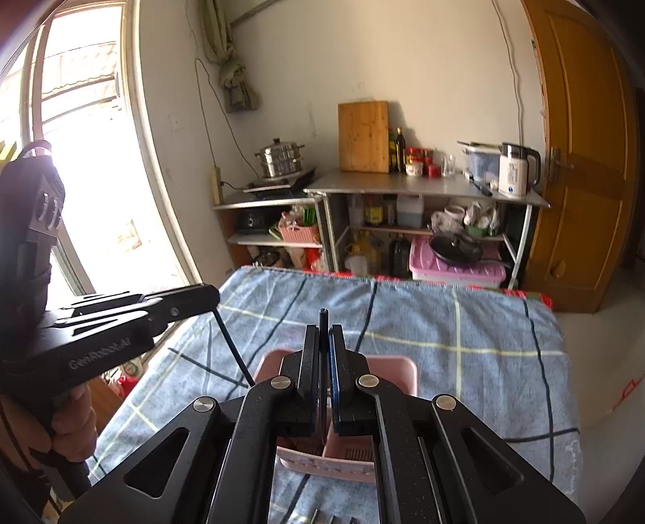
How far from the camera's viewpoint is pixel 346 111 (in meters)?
1.257

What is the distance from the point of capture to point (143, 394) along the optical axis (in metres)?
0.341

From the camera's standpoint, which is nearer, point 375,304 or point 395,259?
point 375,304

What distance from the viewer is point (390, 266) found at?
1.633 meters

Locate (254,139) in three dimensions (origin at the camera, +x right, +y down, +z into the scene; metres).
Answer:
(-0.482, -0.952, 1.572)

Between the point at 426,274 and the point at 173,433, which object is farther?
the point at 426,274

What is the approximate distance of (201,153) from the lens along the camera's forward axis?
1.254 metres

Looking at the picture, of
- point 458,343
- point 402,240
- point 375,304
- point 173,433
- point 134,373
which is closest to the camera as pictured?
point 173,433

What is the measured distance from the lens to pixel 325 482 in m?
0.217

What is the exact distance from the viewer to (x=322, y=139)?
1.438 metres

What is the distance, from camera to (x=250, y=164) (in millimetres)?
1632

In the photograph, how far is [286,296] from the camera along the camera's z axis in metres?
0.537

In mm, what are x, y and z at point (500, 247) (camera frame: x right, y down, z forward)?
(1062, -137, 1180)

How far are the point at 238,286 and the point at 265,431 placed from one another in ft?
1.871

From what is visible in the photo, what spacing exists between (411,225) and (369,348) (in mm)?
1181

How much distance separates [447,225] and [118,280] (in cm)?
356.4

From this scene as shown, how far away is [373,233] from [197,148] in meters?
1.237
